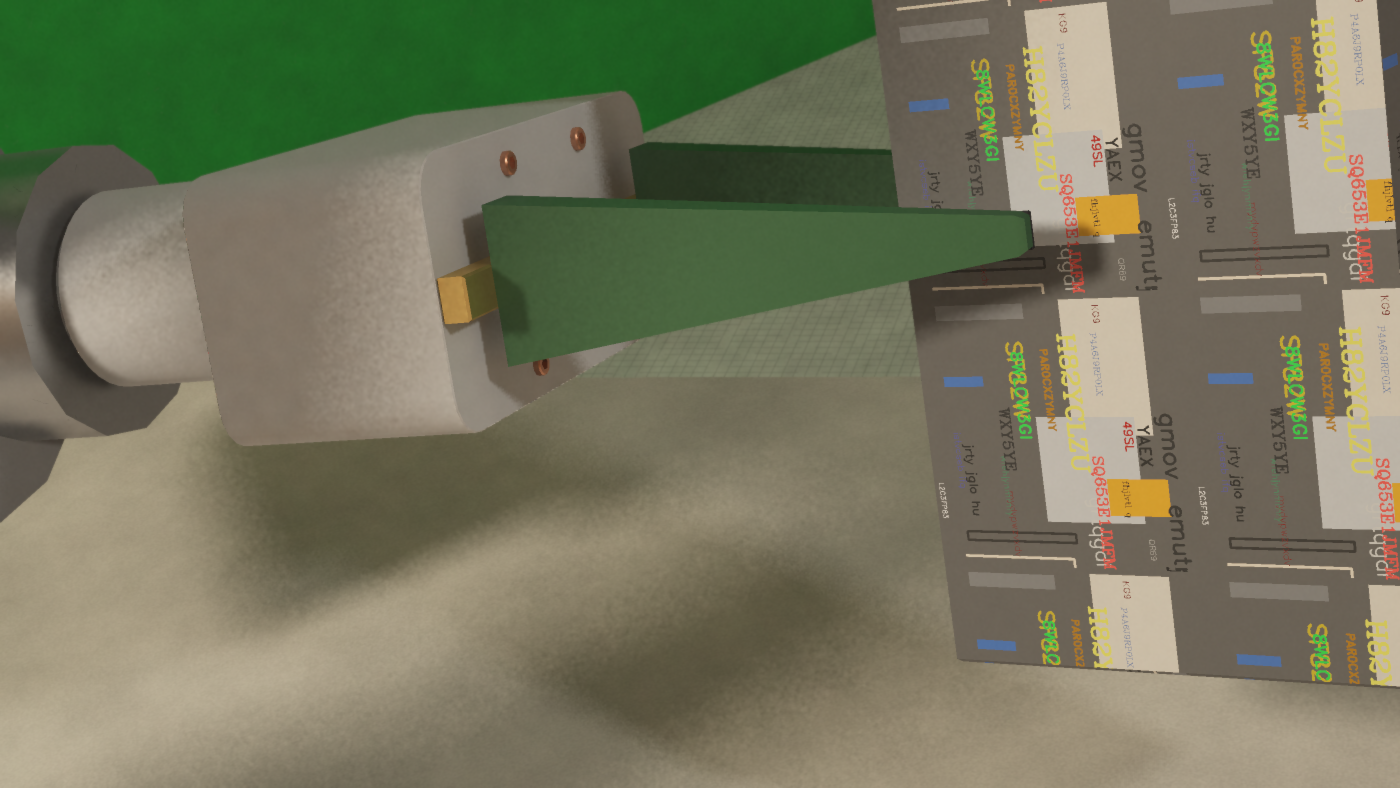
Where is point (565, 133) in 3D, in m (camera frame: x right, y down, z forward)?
(-0.028, -0.055, 0.482)

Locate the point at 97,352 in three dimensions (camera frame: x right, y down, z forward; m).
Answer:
(-0.131, -0.009, 0.499)

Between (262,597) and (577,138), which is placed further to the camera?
(262,597)

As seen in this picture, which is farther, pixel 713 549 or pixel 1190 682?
pixel 713 549

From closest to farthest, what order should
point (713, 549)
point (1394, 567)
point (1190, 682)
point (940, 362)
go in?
point (1394, 567) → point (940, 362) → point (1190, 682) → point (713, 549)

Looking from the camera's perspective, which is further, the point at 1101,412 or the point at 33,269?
the point at 33,269

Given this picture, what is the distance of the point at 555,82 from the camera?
2760 millimetres

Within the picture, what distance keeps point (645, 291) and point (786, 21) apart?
8.272ft

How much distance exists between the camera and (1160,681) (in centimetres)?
52.2

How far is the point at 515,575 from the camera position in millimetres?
604

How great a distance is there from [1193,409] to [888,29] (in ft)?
0.295

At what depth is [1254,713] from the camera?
50.8cm

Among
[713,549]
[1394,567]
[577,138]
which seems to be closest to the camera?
[1394,567]

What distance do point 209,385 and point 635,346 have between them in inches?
66.06

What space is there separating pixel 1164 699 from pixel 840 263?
16.0cm

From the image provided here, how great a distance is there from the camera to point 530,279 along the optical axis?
17.03 inches

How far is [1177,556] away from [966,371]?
0.052 m

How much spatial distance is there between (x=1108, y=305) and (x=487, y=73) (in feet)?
7.681

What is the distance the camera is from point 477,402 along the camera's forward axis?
0.439 meters

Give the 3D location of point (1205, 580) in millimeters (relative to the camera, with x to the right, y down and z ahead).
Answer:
(93, 34, 420)

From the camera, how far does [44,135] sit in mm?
2454

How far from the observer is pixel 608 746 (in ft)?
1.763

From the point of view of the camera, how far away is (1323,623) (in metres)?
0.410
